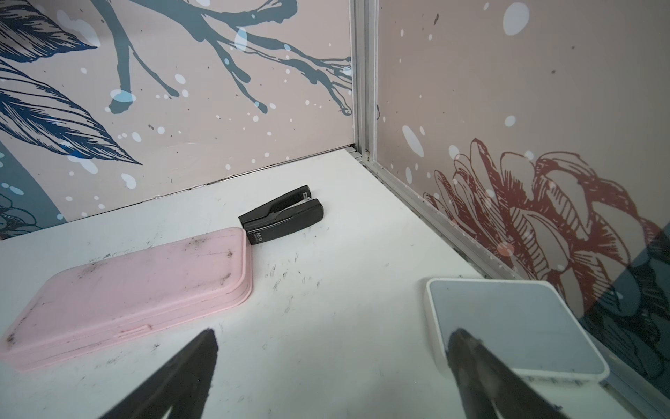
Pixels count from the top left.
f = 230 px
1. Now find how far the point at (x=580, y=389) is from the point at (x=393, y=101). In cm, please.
39.5
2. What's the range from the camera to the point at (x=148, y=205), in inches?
15.4
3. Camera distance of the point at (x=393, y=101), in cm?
41.8
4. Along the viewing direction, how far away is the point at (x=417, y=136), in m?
0.384
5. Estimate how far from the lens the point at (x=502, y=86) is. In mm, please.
238
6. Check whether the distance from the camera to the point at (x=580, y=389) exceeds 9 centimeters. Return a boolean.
true
